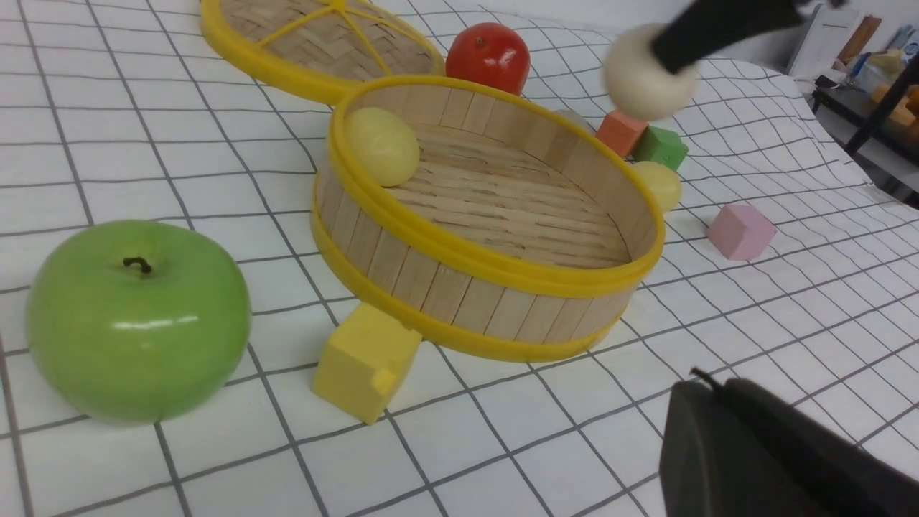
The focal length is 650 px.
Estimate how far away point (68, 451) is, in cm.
24.5
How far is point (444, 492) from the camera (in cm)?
28.5
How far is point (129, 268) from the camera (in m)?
0.235
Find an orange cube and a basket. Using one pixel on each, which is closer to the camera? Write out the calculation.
Orange cube: at (620, 130), depth ≈ 62.0 cm
Basket: at (508, 238), depth ≈ 40.6 cm
Depths: 40.6 < 62.0
Answer: basket
